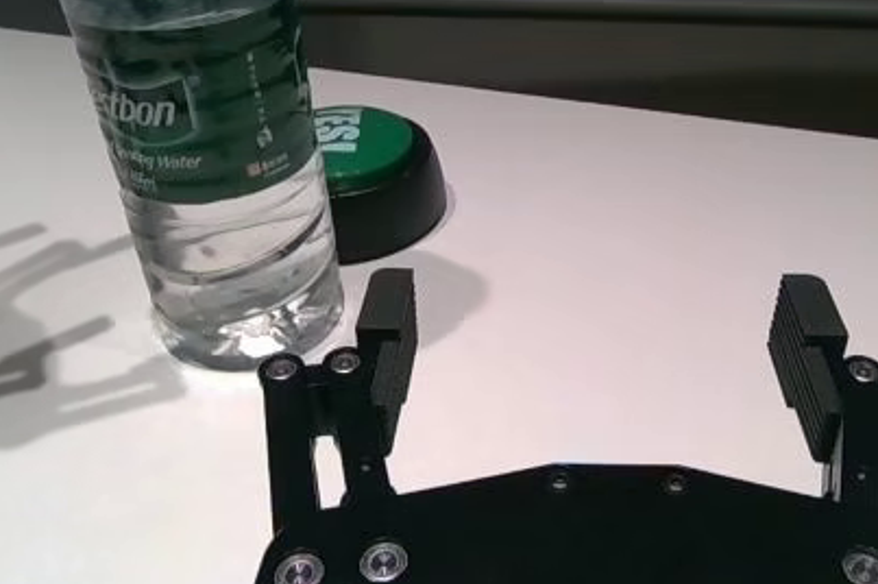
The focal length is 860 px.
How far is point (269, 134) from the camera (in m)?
0.244
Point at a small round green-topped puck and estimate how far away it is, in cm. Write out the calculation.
Pixel: (386, 181)
Endpoints: (370, 108), (397, 249)
Apparent size = √((397 − 370)² + (249 − 108)²) = 144 px
True size ≈ 6.0 cm
Depth = focal length × true size / apparent size = 860 × 6.0 / 144 = 35.8 cm
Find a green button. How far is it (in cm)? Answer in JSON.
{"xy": [367, 142], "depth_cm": 33.9}
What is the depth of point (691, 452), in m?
0.250
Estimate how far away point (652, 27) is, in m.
0.885
